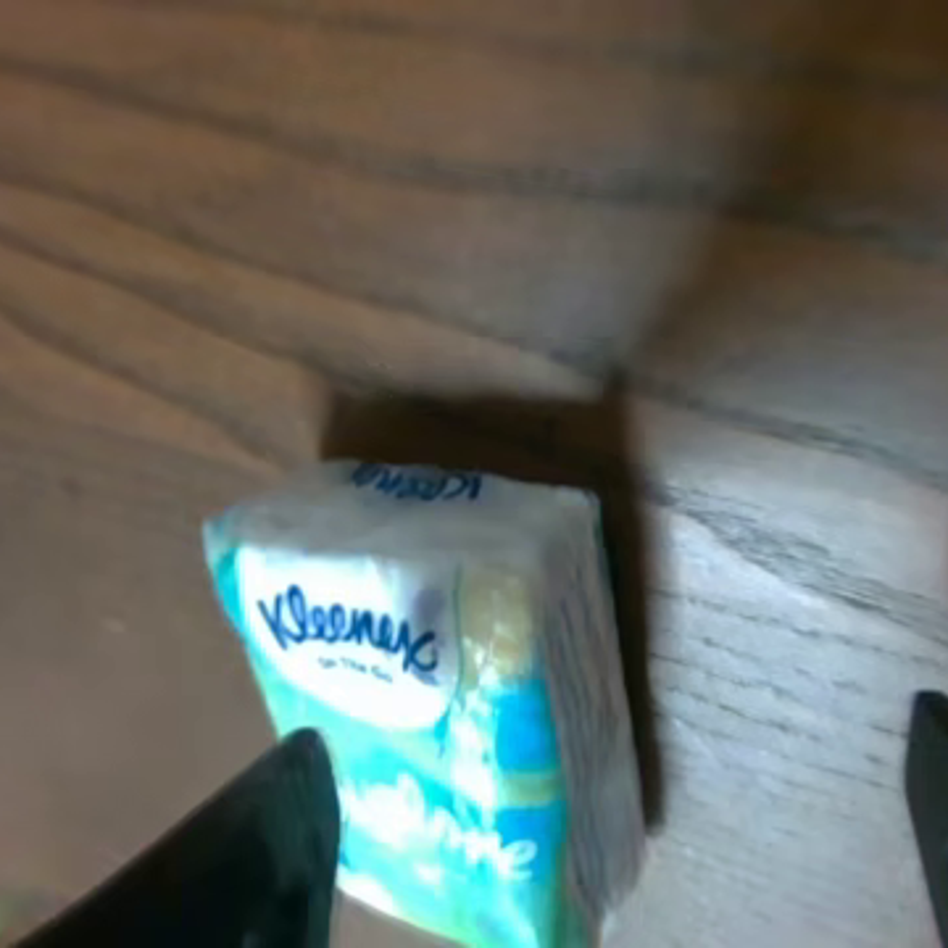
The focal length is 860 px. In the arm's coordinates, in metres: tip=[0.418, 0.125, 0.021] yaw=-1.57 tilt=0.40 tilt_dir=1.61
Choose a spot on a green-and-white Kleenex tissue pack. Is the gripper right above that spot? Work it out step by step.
Green-and-white Kleenex tissue pack: at (412, 578)
Going straight down, the gripper lands at: (687, 620)
Gap right in the picture ≈ -0.027 m
Gap up in the picture ≈ 0.016 m
Picture right, in the arm's axes = (cos(yaw), sin(yaw)) = (cos(-1.57), sin(-1.57)) = (0.001, -1.000)
Picture up, in the arm's axes = (-sin(yaw), cos(yaw)) = (1.000, 0.001)
Move = gap right × picture right + gap up × picture up = -0.027 × (0.001, -1.000) + 0.016 × (1.000, 0.001) = (0.016, 0.027) m
Target = tip + move = (0.418, 0.125) + (0.016, 0.027) = (0.434, 0.152) m
Distance to move = √(0.016² + 0.027²) = 0.031 m
Lined up (within 0.02 m)? 0.031 ≥ 0.02, so no
